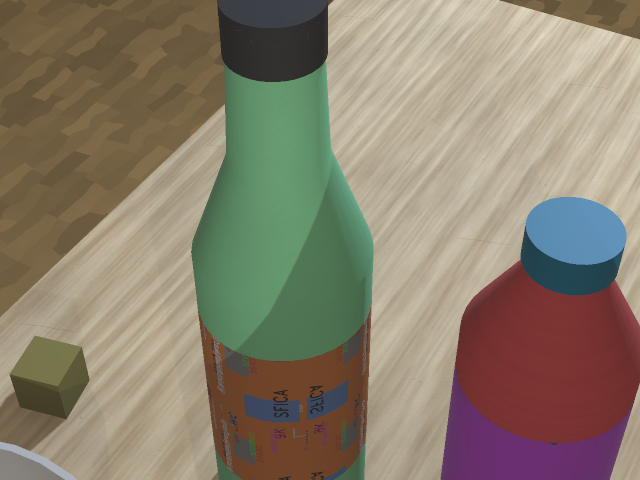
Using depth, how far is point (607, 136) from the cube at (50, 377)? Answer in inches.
13.4

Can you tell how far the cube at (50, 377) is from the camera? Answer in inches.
18.3

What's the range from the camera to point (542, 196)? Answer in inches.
22.9

